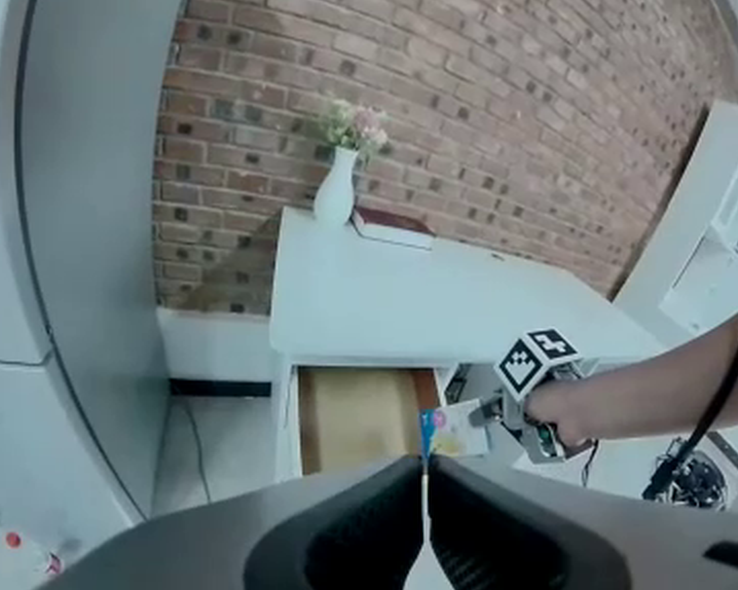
1. What's the range from the camera to pixel (x=560, y=233)? I need it in m. Round it. Reply in plain English.
The distance between the lens and pixel (x=560, y=233) is 1.2 metres.
2. What's the range from the camera to pixel (x=177, y=136)? I need it in m. Round it. Reply in plain English.
The distance between the lens and pixel (x=177, y=136) is 0.8 metres.
3. What's the range from the camera to pixel (x=654, y=305)? I need it in m. Round it. Reply in plain English.
The distance between the lens and pixel (x=654, y=305) is 1.3 metres.
4. What's the range from the camera to pixel (x=625, y=264)? I need it in m. Round it. Reply in plain English.
The distance between the lens and pixel (x=625, y=264) is 1.5 metres.
5. What's the range from the camera to pixel (x=529, y=124)? I need it in m. Round it. Reply in plain English.
The distance between the lens and pixel (x=529, y=124) is 0.9 metres.
6. What's the range from the camera to pixel (x=660, y=146)? I need it in m. Round it. Reply in plain English.
The distance between the lens and pixel (x=660, y=146) is 1.1 metres.
7. Range to pixel (x=702, y=276)? I need it in m. Round it. Reply in plain English.
Pixel (x=702, y=276) sits 1.4 metres from the camera.
8. Estimate the true distance between pixel (x=625, y=264) and pixel (x=702, y=276). I need it in m. Round it. Reply in plain English.
Straight-line distance, pixel (x=625, y=264) to pixel (x=702, y=276): 0.8 metres.
